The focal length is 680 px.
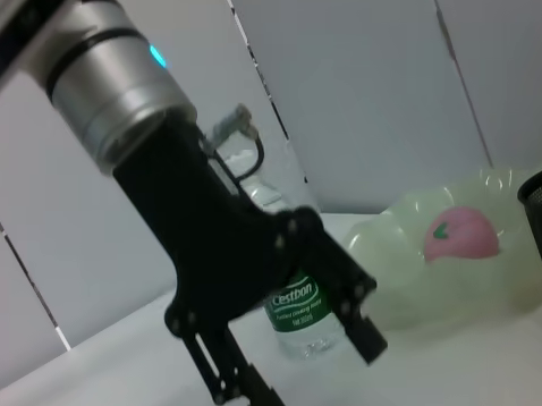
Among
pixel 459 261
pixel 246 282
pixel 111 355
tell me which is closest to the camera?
pixel 246 282

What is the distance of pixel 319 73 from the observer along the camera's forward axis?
2.839 ft

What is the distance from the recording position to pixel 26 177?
878 mm

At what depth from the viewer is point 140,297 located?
0.947 m

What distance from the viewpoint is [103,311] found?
3.044 ft

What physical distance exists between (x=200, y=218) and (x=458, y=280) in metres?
0.250

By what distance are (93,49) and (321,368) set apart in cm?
31.8

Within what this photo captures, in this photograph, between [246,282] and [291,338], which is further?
[291,338]

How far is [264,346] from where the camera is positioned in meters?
0.637

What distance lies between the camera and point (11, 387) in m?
0.849

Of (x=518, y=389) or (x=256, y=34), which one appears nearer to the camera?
(x=518, y=389)

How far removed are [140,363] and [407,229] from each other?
0.317 metres

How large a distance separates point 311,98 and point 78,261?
0.371m

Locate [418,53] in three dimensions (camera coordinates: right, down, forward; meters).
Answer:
(0.148, -0.149, 0.687)

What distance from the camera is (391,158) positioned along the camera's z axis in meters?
0.816

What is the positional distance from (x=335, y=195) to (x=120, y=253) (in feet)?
1.009

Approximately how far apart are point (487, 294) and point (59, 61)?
0.343 metres

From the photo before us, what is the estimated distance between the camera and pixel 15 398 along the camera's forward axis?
799mm

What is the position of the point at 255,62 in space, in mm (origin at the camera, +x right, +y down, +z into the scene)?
(-22, -201, 995)

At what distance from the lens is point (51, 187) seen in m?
0.892

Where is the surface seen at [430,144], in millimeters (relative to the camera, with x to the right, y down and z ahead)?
(172, -63, 739)

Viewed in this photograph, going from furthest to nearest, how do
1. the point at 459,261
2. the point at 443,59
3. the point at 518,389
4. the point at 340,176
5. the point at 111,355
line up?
the point at 340,176 → the point at 111,355 → the point at 443,59 → the point at 459,261 → the point at 518,389

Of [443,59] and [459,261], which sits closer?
[459,261]
